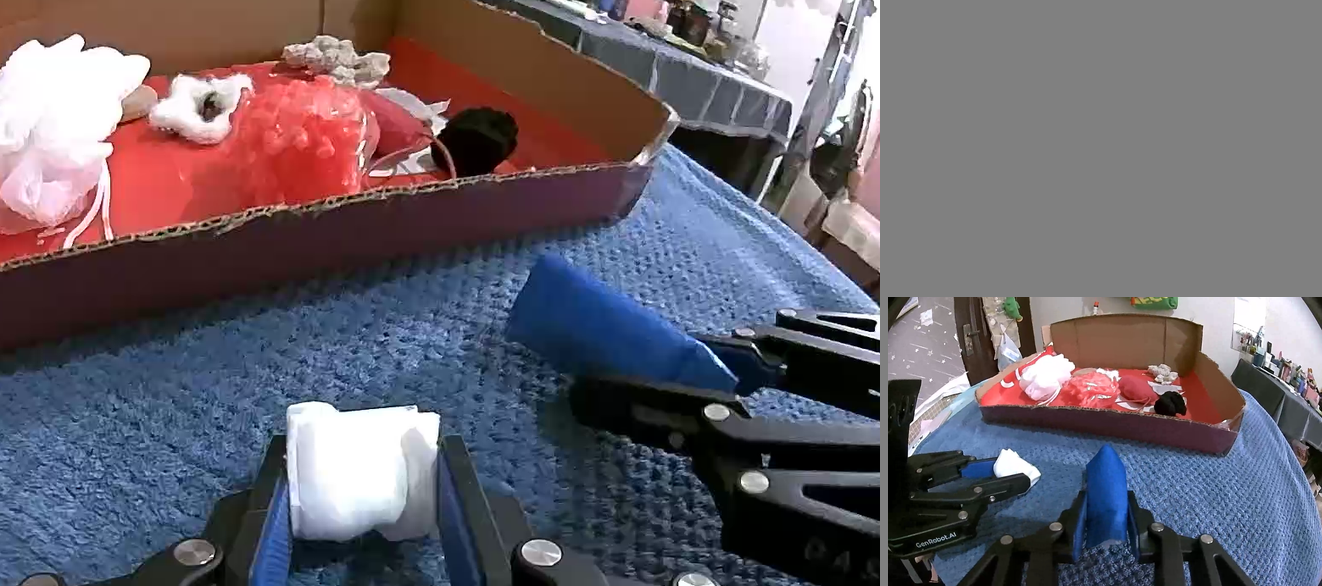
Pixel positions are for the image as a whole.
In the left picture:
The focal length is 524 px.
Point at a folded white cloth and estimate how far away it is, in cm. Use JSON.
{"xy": [362, 478], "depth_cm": 11.2}
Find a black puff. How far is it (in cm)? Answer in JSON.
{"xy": [484, 136], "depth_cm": 23.5}
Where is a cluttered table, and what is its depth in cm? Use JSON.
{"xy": [666, 34], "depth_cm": 116.9}
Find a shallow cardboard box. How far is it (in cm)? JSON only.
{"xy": [234, 267], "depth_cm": 15.6}
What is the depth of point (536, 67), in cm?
27.8
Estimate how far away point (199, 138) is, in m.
0.242
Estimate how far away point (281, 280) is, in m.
0.175
